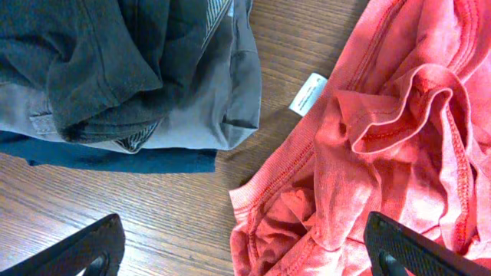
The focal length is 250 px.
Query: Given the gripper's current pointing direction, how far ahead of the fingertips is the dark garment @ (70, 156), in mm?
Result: Close to 90 mm.
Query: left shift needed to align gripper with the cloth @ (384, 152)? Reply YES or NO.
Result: NO
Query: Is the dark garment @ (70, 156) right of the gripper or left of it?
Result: Pretty sure it's left.
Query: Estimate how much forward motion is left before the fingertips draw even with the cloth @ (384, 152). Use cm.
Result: 6.2 cm forward.
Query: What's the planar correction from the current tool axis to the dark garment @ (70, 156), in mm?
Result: Shift 132 mm left and 22 mm down.
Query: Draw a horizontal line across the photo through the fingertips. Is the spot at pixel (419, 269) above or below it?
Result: The spot at pixel (419, 269) appears below the fingertips in the photo.
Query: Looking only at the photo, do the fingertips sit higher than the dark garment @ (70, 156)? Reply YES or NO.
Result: NO.
